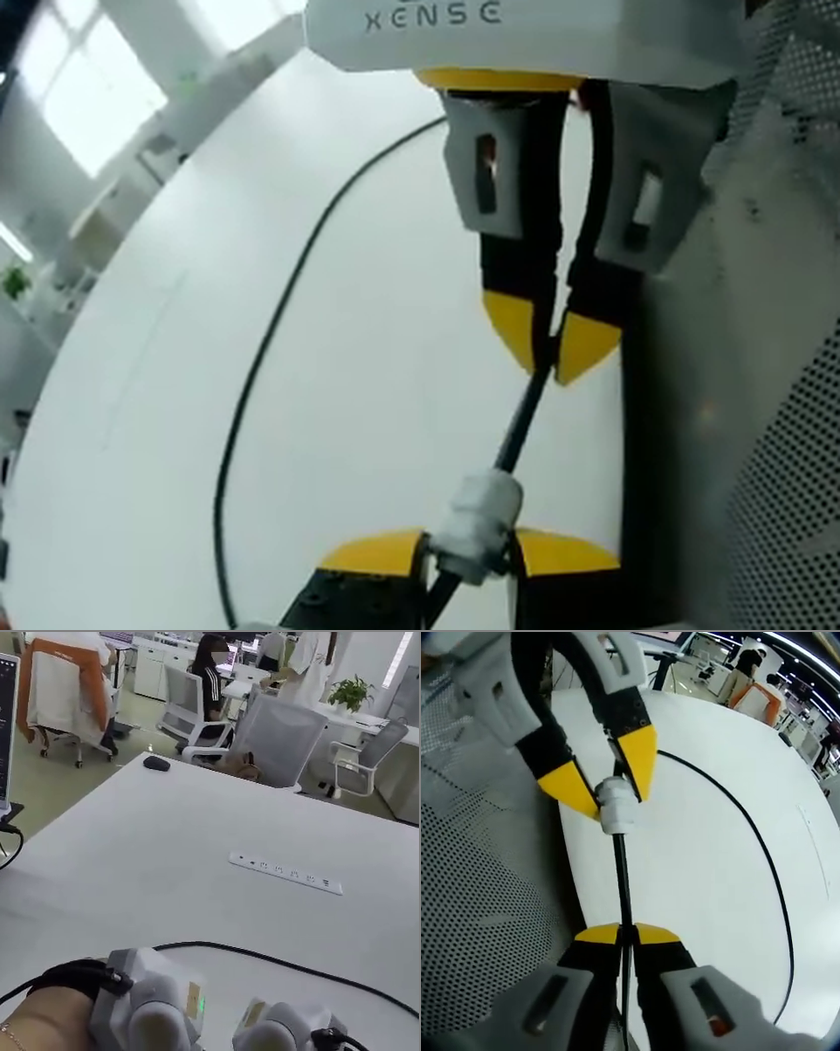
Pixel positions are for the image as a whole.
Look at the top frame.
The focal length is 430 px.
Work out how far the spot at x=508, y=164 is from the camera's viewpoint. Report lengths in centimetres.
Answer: Approximately 12.9 cm.
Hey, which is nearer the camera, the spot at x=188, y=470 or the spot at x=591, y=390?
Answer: That's the spot at x=591, y=390.
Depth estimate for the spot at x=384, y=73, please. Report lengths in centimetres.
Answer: 75.5 cm or so.
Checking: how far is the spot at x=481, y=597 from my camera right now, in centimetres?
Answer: The spot at x=481, y=597 sits about 17.4 cm away.
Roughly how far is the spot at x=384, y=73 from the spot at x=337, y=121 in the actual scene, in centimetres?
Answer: 19.1 cm
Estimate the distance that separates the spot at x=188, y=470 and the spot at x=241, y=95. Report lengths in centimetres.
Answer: About 164.3 cm, straight-line.
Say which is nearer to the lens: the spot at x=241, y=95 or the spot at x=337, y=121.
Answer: The spot at x=337, y=121.
